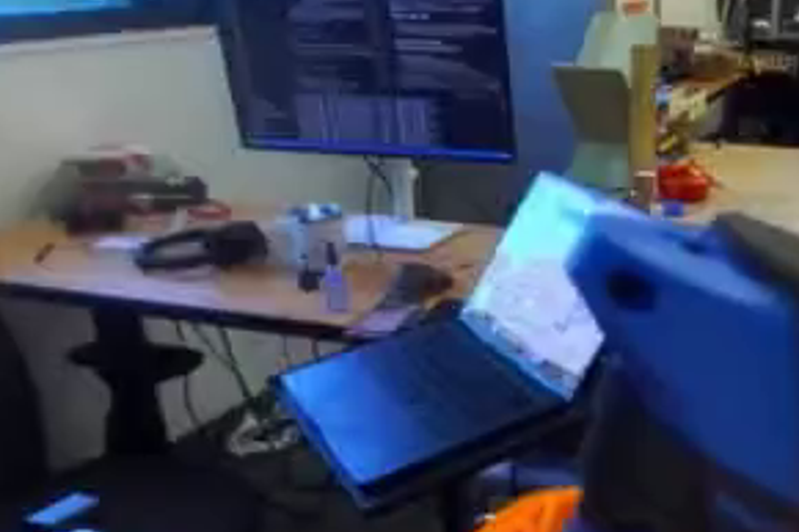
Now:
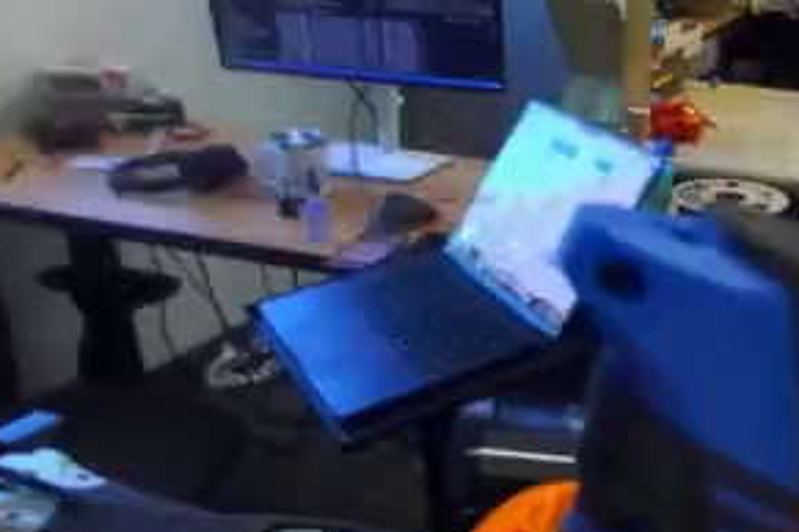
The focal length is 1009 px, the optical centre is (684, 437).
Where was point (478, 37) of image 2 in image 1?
[488, 110]
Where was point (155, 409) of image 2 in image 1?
[180, 481]
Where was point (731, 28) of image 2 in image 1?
[735, 90]
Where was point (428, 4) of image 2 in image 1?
[440, 81]
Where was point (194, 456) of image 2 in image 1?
[217, 525]
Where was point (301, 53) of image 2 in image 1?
[319, 132]
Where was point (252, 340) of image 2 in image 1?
[272, 408]
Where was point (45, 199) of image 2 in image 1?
[73, 280]
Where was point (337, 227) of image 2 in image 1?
[356, 297]
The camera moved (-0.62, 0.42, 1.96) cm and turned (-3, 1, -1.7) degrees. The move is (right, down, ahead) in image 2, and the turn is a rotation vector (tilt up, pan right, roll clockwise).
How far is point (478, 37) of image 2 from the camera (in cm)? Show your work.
Same point in image 1: (488, 110)
Lens distortion: small
Without the rotation = (488, 110) rotated by (3, -1, 1.7) degrees = (477, 43)
Disparity in y = 43 - 37 = 6 px, too small to triangulate
Depth by eye ≈ 185.5 cm
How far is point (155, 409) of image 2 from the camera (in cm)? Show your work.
Same point in image 1: (180, 481)
Lens distortion: small
Without the rotation = (180, 481) rotated by (3, -1, 1.7) degrees = (158, 413)
Disparity in y = 413 - 409 = 4 px, too small to triangulate
Depth by eye ≈ 179.8 cm
